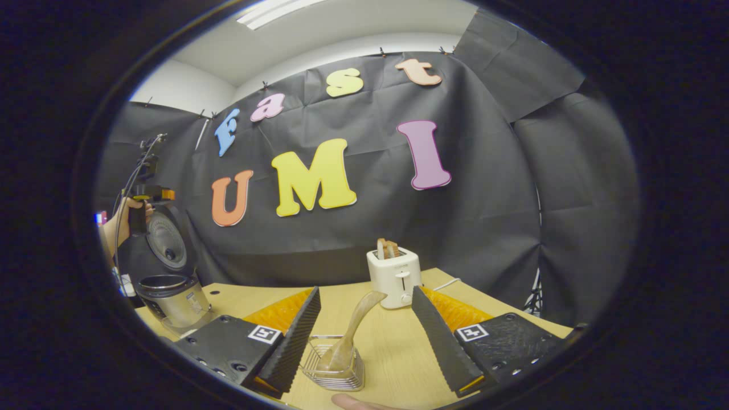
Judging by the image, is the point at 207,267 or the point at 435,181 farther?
the point at 207,267

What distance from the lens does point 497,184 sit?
0.561 m

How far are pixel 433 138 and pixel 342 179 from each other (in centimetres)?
39.4

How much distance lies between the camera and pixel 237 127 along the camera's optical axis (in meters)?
0.822

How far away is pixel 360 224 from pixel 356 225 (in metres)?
0.013

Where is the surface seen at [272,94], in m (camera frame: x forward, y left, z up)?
(0.795, 0.551, 0.887)

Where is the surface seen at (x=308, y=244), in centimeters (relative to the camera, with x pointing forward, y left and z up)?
(70.9, 20.7, -9.9)

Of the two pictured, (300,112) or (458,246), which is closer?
(458,246)

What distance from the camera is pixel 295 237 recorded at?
719mm

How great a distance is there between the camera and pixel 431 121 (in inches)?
23.95

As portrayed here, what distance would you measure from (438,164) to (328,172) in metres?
0.416

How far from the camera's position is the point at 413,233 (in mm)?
664

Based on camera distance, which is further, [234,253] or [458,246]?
[234,253]

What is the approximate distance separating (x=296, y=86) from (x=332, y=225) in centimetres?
95.1

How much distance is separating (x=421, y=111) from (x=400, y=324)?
835 millimetres

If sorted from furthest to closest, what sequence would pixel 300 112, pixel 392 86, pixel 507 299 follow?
1. pixel 300 112
2. pixel 392 86
3. pixel 507 299

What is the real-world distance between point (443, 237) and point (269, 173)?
2.643 ft

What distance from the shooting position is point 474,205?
59.7cm

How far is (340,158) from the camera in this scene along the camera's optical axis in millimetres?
693

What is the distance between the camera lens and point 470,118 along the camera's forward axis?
0.563m

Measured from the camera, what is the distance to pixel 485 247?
586 millimetres

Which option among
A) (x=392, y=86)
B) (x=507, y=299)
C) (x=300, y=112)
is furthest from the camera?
(x=300, y=112)

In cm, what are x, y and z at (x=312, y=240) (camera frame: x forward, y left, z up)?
(70.7, 19.2, -8.1)
